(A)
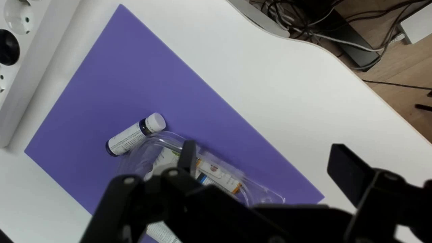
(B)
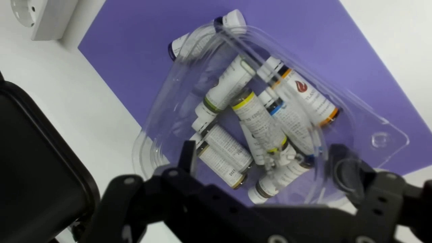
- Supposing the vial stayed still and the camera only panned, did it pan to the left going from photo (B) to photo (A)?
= no
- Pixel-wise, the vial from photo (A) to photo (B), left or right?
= right
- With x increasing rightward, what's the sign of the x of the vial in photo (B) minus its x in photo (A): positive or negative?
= positive
